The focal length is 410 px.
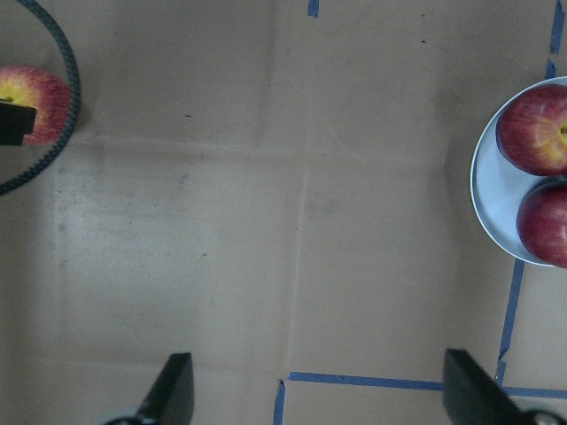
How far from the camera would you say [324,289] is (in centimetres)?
42.9

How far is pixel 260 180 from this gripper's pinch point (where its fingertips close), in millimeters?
270

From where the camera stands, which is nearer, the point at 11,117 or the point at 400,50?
the point at 11,117

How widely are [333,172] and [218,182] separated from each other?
11.6 centimetres

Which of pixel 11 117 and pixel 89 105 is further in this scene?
pixel 89 105

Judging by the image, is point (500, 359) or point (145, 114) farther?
point (500, 359)

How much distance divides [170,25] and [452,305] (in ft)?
1.306

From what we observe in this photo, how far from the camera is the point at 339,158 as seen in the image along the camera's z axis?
1.342 feet

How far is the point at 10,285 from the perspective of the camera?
1.402 feet

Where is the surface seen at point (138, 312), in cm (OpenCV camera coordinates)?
(-15.4, 10.4, 43.2)

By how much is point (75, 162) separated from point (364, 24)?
312mm

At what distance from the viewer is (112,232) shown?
0.420 m

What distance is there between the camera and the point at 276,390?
44.5 centimetres

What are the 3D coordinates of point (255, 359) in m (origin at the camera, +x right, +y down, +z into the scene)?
(-0.032, 0.157, 0.440)

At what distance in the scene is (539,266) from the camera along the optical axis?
0.425 meters

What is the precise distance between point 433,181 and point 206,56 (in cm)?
25.4

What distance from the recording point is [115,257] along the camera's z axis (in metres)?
0.423

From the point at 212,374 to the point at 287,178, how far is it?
22.6 cm

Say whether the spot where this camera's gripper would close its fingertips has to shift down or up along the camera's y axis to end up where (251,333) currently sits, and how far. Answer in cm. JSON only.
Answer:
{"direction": "down", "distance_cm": 7.0}

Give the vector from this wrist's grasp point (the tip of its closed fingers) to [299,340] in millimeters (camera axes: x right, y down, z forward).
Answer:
(4, 78, 277)

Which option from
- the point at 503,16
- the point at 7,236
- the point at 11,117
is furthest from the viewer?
the point at 7,236

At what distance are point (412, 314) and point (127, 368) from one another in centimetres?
30.9

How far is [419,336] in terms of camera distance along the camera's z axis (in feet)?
1.431

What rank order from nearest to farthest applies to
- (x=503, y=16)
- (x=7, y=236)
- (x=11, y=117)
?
(x=11, y=117), (x=503, y=16), (x=7, y=236)

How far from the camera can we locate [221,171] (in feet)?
1.348

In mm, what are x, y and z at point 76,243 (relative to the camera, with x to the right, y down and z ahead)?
(-213, 32, 421)

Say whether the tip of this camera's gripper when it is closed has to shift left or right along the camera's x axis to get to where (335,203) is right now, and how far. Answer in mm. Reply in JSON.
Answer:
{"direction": "right", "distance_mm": 39}
